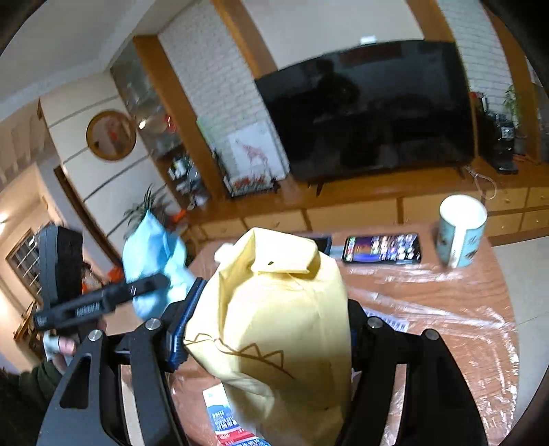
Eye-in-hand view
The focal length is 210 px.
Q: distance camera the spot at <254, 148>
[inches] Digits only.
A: 65.2
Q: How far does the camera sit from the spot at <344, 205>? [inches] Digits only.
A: 44.0
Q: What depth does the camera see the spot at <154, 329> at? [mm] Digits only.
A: 69
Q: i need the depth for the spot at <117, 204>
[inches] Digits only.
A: 58.9
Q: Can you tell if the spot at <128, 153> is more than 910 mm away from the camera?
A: Yes.
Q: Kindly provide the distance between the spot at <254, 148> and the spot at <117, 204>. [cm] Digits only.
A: 128.4
